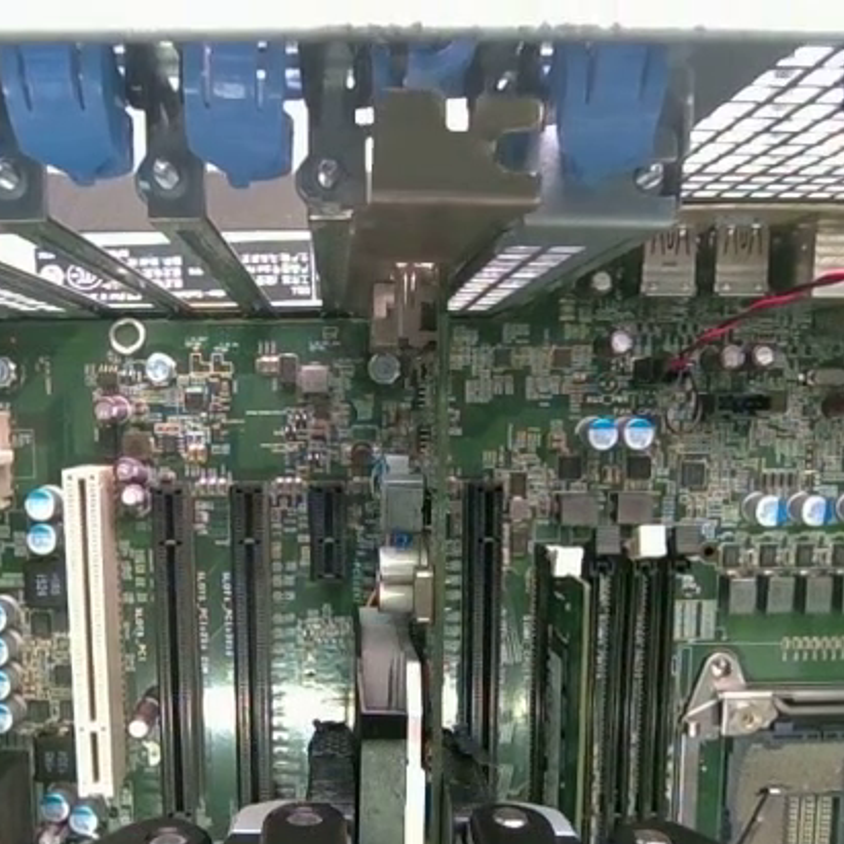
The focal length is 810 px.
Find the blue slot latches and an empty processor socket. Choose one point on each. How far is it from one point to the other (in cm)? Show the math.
Blue slot latches: at (70, 93), depth: about 8.6 cm
Empty processor socket: at (797, 789), depth: about 22.6 cm
Offset across the image: about 20.0 cm
Depth offset = 22.6 - 8.6 = 14.0 cm
Distance = sqrt(offset across the image^2 + depth offset^2) = sqrt(20.0^2 + 14.0^2) = 24.4 cm
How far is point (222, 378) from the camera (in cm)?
21.2
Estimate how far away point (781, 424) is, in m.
0.215
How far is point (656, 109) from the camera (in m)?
0.089
